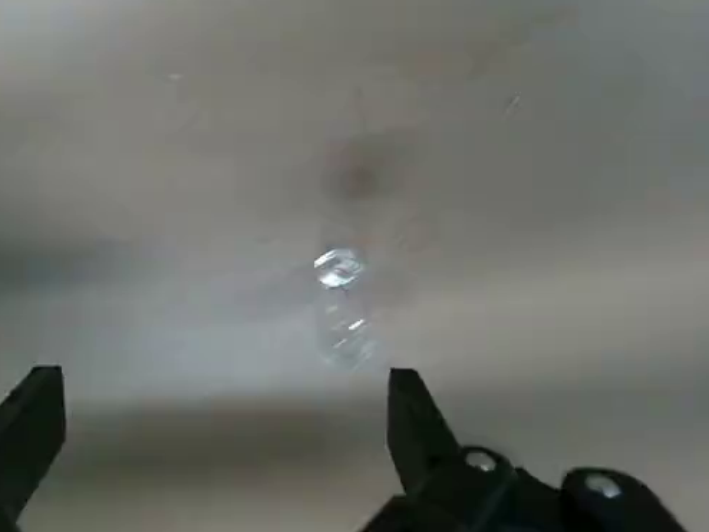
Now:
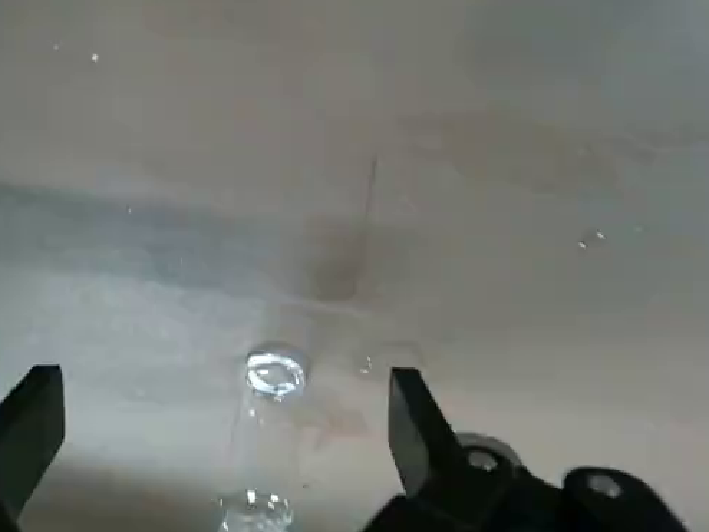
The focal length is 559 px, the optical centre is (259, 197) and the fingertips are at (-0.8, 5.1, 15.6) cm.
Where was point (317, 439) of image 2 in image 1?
[384, 317]
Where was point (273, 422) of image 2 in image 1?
[347, 311]
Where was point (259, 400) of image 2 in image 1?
[331, 294]
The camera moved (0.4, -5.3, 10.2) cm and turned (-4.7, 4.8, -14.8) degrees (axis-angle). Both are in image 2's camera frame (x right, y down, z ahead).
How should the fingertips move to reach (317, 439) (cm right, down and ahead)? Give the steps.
In image 1: (384, 317)
Lens distortion: small
Without the rotation = (384, 317) rotated by (4.7, -4.8, 14.8) degrees = (307, 290)
Shift in y = 290 - 439 = -149 px
Pixels from centre = 290 - 197 = 93 px
Depth = (focal length × move down - pixels from centre × move ahead) / shift = (559 × (-5.3) - 93 × 10.2) / (-149) = (-2962.7 - 948.6) / (-149) = -3911.3 / (-149) = 26.3 cm
Right of the camera ≈ 2.8 cm
Down from the camera ≈ 11.5 cm
Offset = (right, down, depth) - fingertips = (2.8, 11.5, 26.3) - (-0.8, 5.1, 15.6) = (3.6, 6.4, 10.7) cm
Would the fingertips close on that exact spot? no
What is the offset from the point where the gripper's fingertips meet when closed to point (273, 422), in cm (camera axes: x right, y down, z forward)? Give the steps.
In image 1: (347, 311)
Lens distortion: small
Without the rotation = (347, 311) rotated by (4.7, -4.8, 14.8) degrees = (274, 276)
Shift in y = 276 - 422 = -146 px
Pixels from centre = 276 - 197 = 79 px
Depth = (focal length × move down - pixels from centre × move ahead) / shift = (559 × (-5.3) - 79 × 10.2) / (-146) = (-2962.7 - 805.8) / (-146) = -3768.5 / (-146) = 25.8 cm
Right of the camera = (x - centre x) × depth / focal length = (273 - 259) × 25.8 / 559 = 0.6 cm
Down from the camera = (y - centre y) × depth / focal length = (422 - 197) × 25.8 / 559 = 10.4 cm
Offset = (right, down, depth) - fingertips = (0.6, 10.4, 25.8) - (-0.8, 5.1, 15.6) = (1.4, 5.3, 10.2) cm
Would the fingertips close on that exact spot? no
